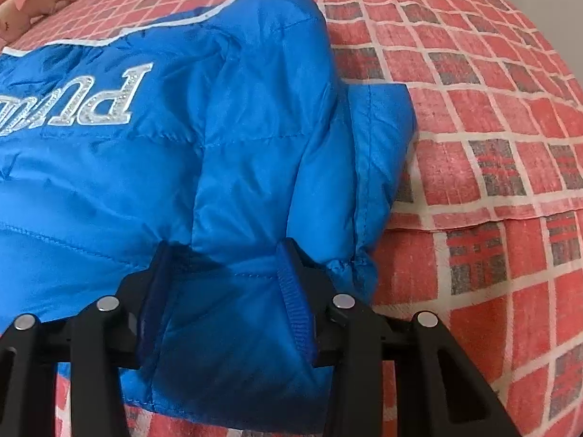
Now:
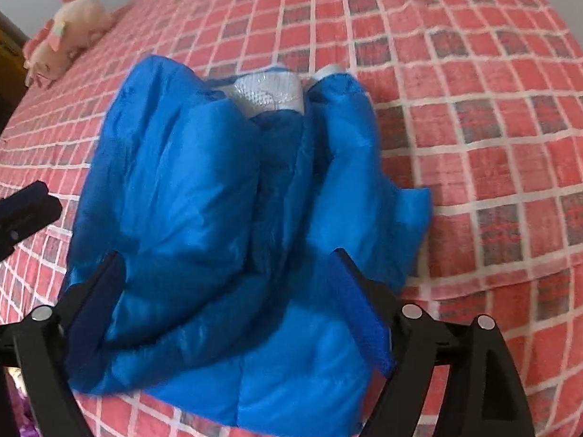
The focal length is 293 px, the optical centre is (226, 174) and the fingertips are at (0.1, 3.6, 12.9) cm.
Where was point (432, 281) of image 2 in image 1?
[430, 208]
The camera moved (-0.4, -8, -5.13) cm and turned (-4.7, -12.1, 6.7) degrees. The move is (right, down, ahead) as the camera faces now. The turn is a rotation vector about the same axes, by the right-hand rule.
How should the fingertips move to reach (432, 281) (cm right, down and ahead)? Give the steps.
Same point in image 1: (430, 208)
Lens distortion: too large to triangulate
Depth by eye ~ 15.5 cm
Right of the camera ~ 14.2 cm
Down from the camera ~ 7.4 cm
Offset = (right, down, depth) - fingertips = (14.2, 7.4, 15.5) - (0.1, 3.6, 12.9) = (14.1, 3.8, 2.6) cm
If I closed now, would that point be between the fingertips? no
